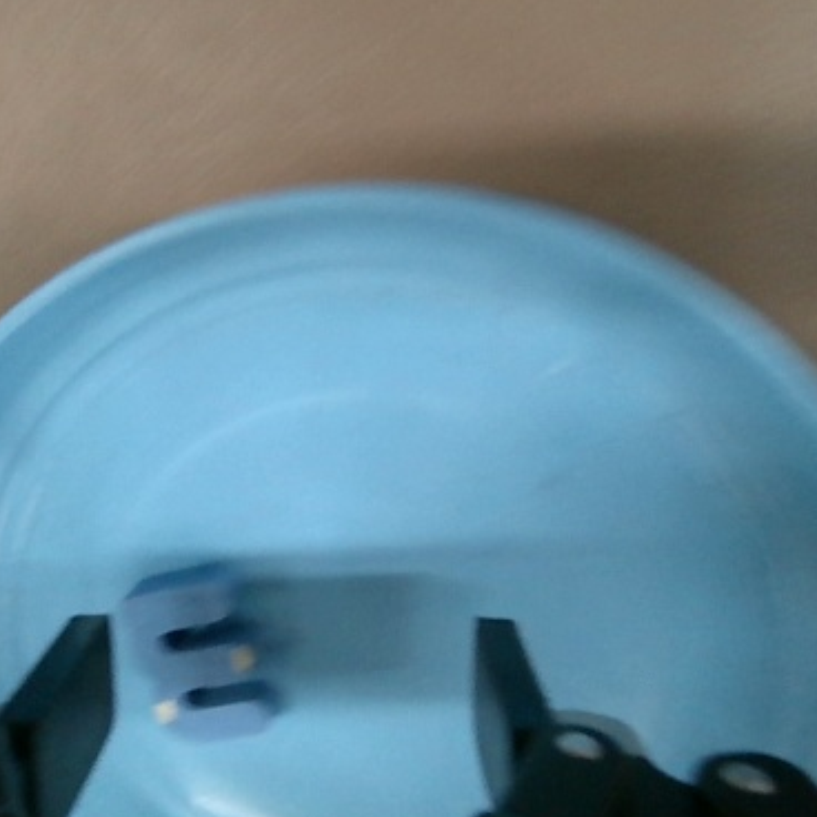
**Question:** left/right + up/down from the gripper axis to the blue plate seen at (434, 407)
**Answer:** 2.8 cm to the right and 5.3 cm up

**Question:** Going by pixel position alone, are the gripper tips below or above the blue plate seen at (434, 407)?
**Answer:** below

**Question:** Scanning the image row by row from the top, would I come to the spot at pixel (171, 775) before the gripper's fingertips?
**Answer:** no

